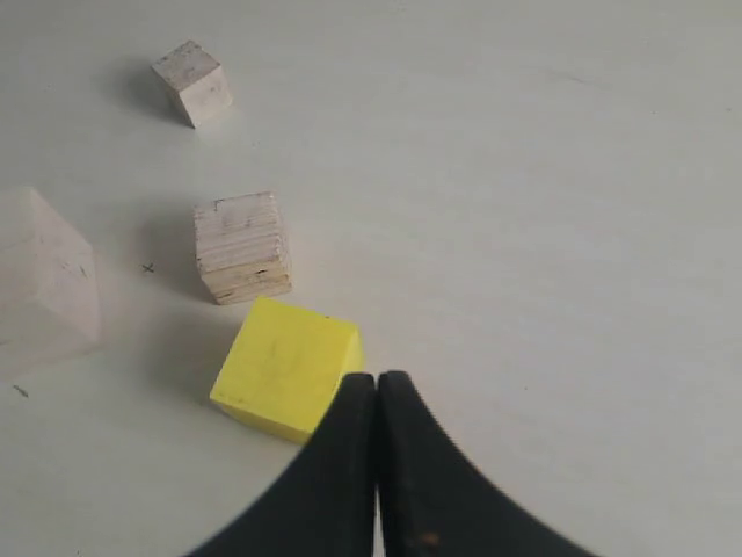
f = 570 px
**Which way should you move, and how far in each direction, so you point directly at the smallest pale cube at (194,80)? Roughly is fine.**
Shift it 12 cm left and 5 cm up.

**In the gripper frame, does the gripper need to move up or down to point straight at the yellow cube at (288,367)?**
Go down.

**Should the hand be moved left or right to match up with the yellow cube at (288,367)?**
The answer is left.

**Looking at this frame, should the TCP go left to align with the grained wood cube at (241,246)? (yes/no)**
yes

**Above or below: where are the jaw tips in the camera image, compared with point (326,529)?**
The jaw tips appear above point (326,529) in the camera image.

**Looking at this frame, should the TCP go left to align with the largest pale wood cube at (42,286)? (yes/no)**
yes

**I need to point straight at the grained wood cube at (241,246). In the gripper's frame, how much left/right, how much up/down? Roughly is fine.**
It's 8 cm left and 4 cm down.

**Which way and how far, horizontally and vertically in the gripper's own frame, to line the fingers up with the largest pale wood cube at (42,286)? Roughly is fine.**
You'd move 17 cm left and 5 cm down.

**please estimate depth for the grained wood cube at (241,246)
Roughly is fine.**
I'd say 34 cm.

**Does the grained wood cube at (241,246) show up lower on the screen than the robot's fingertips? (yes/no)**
No.

